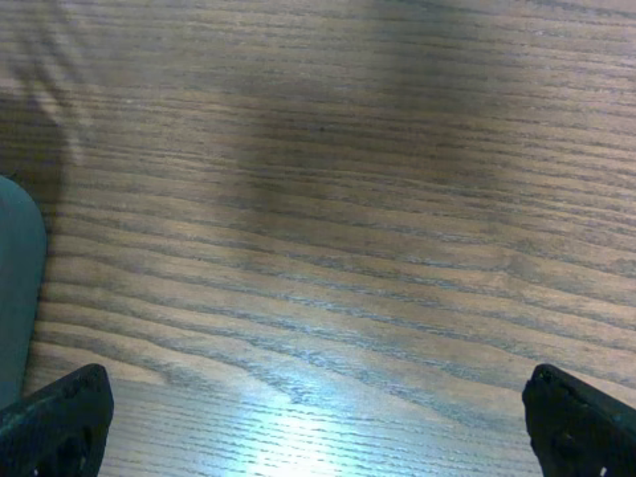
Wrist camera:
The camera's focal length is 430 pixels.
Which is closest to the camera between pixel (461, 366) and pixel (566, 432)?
Pixel (566, 432), by the look of it.
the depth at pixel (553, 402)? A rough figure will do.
Around 0.08 m.
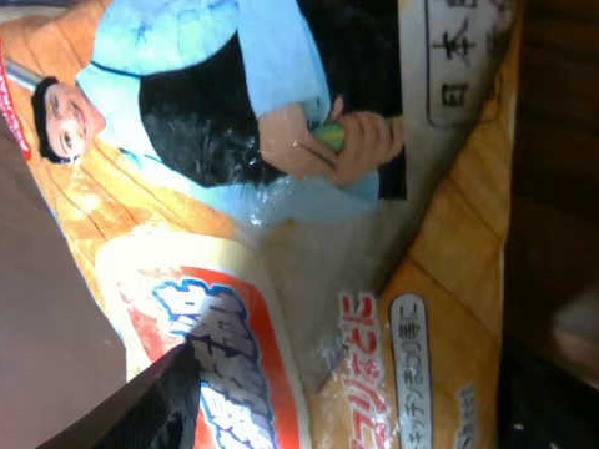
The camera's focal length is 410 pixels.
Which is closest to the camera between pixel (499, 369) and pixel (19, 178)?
Pixel (499, 369), by the look of it.
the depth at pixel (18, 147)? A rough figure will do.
Around 0.17 m.
